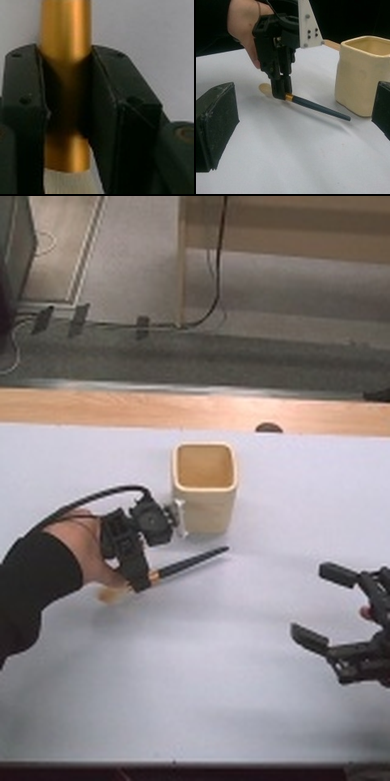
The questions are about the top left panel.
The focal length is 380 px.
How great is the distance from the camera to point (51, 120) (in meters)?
0.090

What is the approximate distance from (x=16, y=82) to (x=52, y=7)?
18mm

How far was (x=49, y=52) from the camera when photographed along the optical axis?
3.37 inches

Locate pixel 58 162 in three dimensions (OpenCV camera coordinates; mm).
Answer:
(-10, 16, 92)

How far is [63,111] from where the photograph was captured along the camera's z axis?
0.292ft

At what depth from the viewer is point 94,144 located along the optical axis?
0.091m

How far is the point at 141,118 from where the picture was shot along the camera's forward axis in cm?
7.7

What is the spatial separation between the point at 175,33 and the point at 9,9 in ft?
0.178

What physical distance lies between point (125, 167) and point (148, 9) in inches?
2.40

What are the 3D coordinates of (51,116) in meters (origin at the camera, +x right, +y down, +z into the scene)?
(-0.011, 0.005, 0.090)

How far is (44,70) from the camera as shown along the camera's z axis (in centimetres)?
8.8

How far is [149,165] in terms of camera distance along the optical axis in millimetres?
80

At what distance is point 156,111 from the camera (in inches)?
3.05

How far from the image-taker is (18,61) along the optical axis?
0.288ft

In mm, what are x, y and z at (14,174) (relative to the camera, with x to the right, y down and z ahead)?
(-14, 13, 61)

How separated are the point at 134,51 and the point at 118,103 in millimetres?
54

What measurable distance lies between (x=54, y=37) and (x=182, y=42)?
0.192ft
